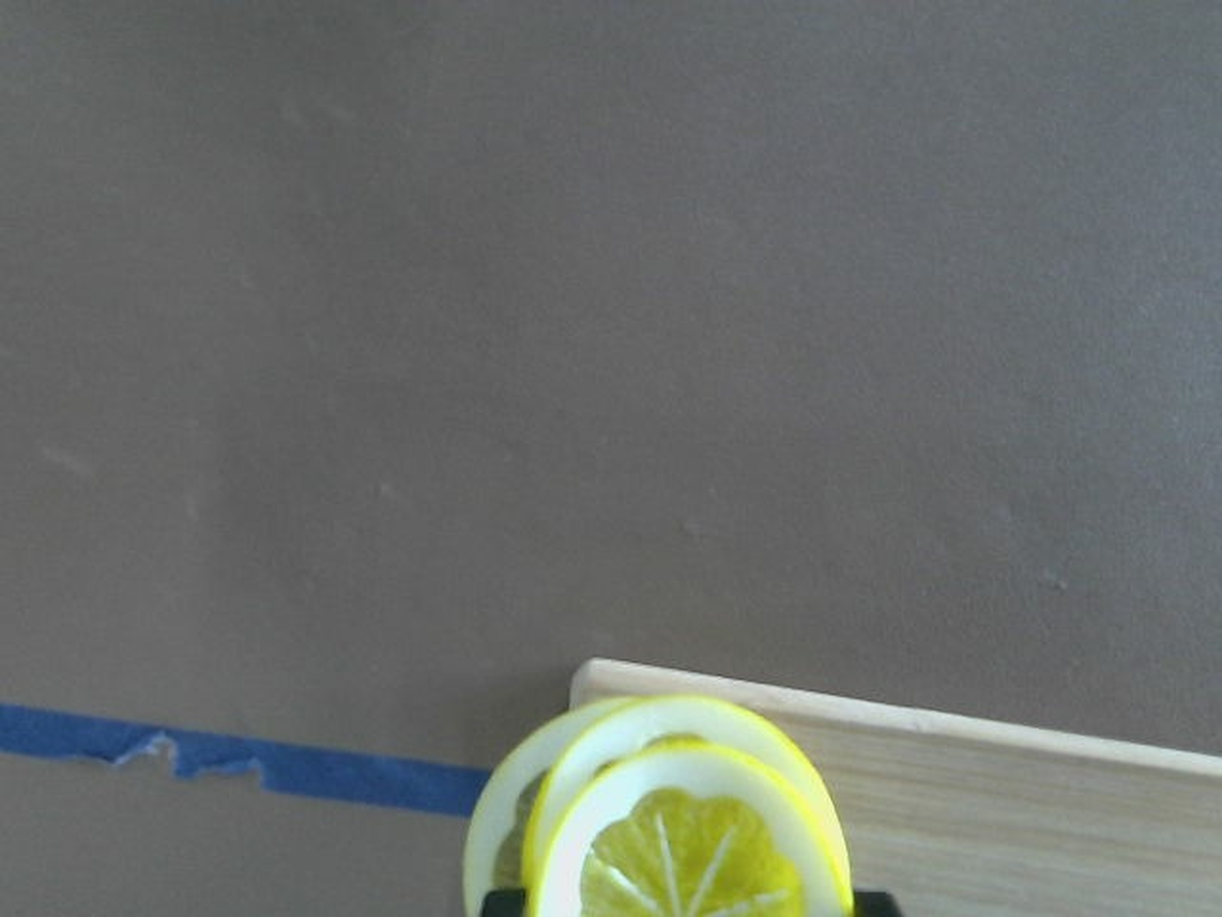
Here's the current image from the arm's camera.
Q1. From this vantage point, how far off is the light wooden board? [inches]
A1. 6.8 inches

